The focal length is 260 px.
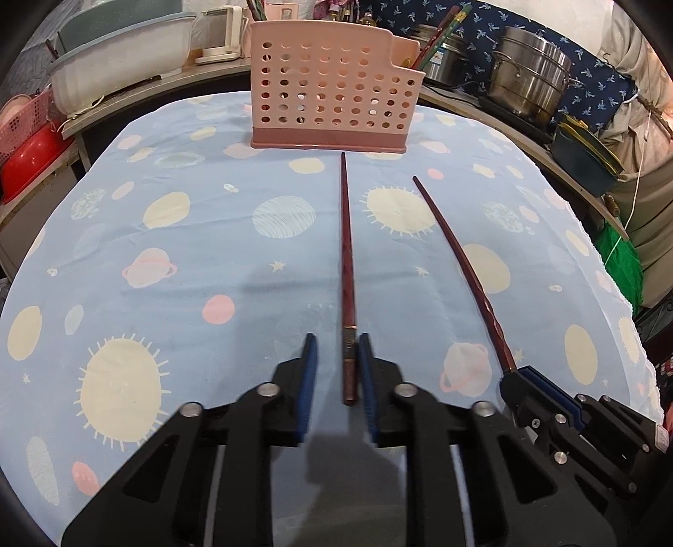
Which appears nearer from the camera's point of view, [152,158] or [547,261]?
[547,261]

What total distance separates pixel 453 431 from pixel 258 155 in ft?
0.907

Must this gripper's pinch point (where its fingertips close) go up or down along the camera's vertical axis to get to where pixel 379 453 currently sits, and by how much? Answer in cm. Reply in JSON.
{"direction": "down", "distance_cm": 4.8}

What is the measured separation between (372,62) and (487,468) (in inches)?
11.73

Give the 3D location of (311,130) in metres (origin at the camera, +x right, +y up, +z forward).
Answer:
(-0.027, 0.154, 0.249)

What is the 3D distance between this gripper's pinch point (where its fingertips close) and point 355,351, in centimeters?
1.2

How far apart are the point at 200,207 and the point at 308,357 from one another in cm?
15.6

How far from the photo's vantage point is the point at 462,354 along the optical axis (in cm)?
13.4

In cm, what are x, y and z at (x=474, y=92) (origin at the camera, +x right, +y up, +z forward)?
(67.1, 87.9, 90.0)

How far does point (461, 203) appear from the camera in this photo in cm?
23.2

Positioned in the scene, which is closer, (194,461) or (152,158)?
(194,461)

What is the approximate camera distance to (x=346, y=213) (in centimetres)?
19.5

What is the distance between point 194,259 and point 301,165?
0.464 feet

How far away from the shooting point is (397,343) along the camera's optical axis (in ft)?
0.442

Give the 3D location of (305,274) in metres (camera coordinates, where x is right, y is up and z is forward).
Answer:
(-0.019, -0.001, 0.157)

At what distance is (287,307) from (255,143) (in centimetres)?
21.1

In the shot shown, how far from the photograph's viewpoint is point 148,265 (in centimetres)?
14.4

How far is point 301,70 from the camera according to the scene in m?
0.194

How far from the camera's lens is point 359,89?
0.715ft

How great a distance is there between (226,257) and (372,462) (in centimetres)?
14.5

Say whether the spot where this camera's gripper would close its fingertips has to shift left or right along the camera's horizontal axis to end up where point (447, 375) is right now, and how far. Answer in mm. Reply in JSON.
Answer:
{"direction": "right", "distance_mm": 61}

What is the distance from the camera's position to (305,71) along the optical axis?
0.645ft

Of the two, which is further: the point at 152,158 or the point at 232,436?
the point at 152,158

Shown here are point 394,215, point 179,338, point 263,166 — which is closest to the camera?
point 179,338

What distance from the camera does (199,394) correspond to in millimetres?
103

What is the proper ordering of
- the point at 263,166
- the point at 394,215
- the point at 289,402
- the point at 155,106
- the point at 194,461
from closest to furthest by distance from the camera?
the point at 194,461, the point at 289,402, the point at 394,215, the point at 263,166, the point at 155,106

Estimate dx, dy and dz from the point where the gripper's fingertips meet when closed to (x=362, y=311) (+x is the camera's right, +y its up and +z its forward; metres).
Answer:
(0.015, 0.013, 0.015)
